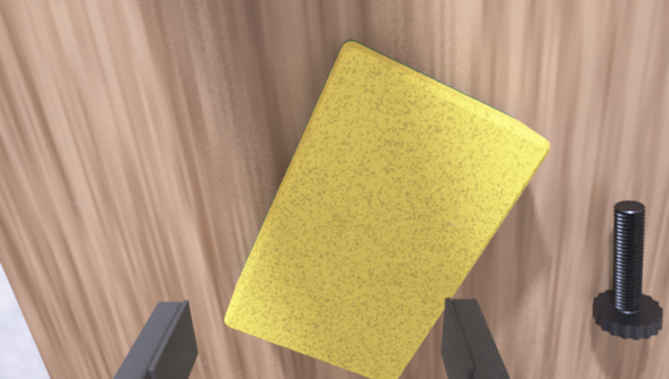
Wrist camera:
Can you tell if the sponge at pixel (380, 215) is closer to the camera than the bolt at pixel (626, 297)?
=> yes
Can you tell if the spot at pixel (223, 23) is closer to the camera than the spot at pixel (81, 311)?
=> yes
Can you tell if the spot at pixel (141, 274) is closer to the camera than the spot at pixel (158, 73)?
=> no
